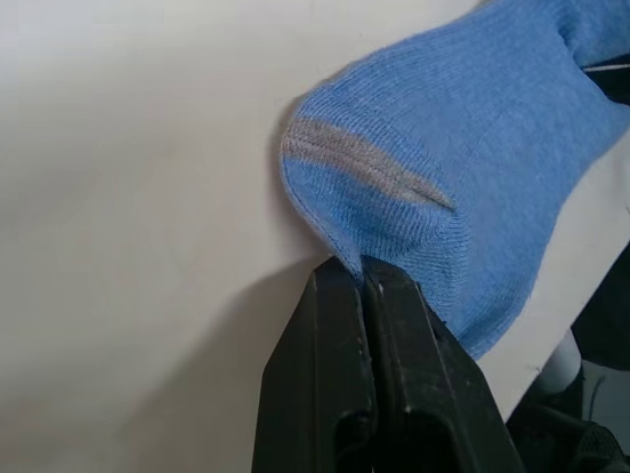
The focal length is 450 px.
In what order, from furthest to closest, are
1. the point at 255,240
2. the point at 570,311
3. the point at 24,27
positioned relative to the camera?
the point at 570,311
the point at 255,240
the point at 24,27

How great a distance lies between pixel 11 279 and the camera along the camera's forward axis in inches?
2.82

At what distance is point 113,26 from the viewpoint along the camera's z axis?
0.079 m

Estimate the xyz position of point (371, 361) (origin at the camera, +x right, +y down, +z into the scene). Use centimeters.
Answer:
(0.8, 1.9, 6.9)

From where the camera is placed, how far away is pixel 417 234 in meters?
0.096

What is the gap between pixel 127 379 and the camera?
81mm

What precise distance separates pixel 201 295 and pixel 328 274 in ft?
0.086

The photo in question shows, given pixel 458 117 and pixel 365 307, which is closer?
pixel 365 307

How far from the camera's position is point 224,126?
9.1 cm

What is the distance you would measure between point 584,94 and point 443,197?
0.307ft

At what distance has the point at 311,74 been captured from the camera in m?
0.103

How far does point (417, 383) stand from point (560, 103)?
0.419 ft

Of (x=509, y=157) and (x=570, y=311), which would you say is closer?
(x=509, y=157)

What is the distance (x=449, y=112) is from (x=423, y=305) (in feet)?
0.193

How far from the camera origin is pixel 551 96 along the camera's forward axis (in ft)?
0.478

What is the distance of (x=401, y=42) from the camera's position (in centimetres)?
11.1

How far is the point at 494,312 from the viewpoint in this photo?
123mm

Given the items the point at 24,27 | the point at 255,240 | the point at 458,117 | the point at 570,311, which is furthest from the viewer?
the point at 570,311

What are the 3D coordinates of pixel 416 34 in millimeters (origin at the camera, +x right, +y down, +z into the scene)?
(26, -52, 115)

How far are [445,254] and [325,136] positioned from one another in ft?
0.125

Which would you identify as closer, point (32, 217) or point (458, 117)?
point (32, 217)

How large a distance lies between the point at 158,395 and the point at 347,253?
0.145 feet

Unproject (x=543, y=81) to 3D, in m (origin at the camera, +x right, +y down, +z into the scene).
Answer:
(0.074, -0.050, 0.144)
